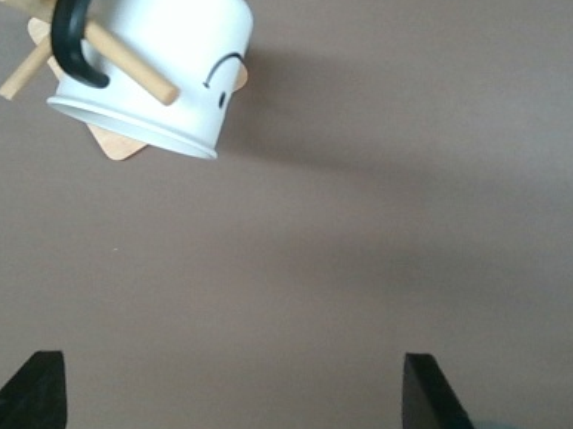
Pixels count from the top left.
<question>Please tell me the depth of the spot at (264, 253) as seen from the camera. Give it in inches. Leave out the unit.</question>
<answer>23.5</answer>
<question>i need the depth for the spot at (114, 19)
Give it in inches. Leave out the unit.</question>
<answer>10.5</answer>
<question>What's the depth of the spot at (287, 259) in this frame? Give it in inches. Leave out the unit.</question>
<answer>23.6</answer>
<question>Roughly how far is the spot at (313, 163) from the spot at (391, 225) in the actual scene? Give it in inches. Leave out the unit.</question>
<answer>4.1</answer>
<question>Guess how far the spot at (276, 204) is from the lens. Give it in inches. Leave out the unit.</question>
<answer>23.2</answer>
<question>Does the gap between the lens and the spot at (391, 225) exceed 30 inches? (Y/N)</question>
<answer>N</answer>
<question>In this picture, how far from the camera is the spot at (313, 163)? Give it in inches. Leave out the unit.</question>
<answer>23.0</answer>
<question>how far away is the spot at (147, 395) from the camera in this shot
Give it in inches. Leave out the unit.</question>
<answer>24.0</answer>
